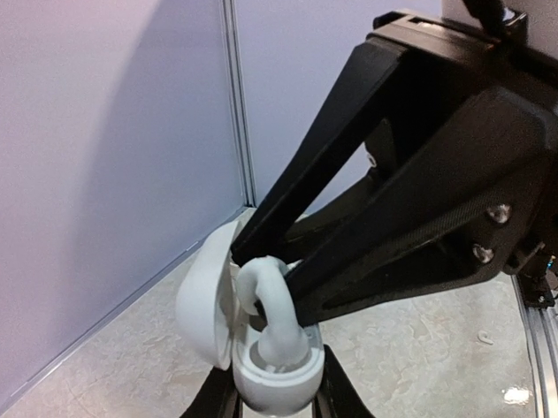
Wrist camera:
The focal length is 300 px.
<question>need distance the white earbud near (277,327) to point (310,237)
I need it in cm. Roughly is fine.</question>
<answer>It comes to 4 cm.</answer>
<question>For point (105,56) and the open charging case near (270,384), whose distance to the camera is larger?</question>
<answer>Point (105,56) is the farther one.</answer>
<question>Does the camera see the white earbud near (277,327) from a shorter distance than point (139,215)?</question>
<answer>Yes</answer>
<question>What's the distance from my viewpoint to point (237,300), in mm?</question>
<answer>It's roughly 80 mm from the lens.</answer>
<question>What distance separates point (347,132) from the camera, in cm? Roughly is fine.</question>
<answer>Looks like 8 cm.</answer>
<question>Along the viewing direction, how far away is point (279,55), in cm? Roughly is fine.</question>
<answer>Roughly 73 cm.</answer>
